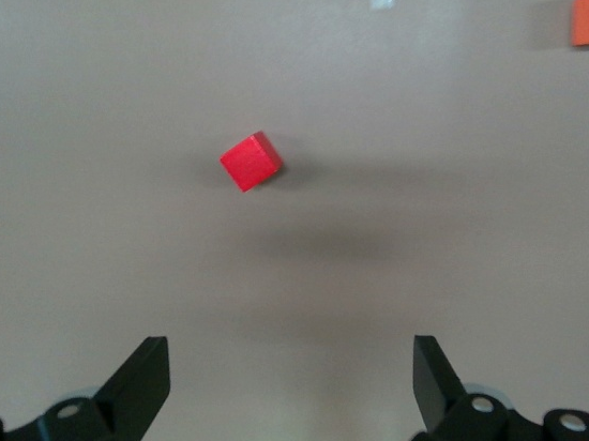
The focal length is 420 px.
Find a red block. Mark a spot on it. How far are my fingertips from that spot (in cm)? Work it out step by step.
Where the fingertips would meet: at (292, 345), depth ≈ 16.4 cm
Red block: at (254, 160), depth ≈ 45.9 cm
Forward = object depth − fingertip depth = 45.9 − 16.4 = 29.5 cm
Right of the fingertips ≈ -6.0 cm
Down from the fingertips ≈ -9.4 cm
Distance = √(forward² + right² + down²) = √(29.5² + (-6.0)² + (-9.4)²) = 31.5 cm
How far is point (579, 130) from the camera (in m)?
0.483
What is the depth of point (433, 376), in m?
0.122
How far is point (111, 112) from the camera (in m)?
0.508
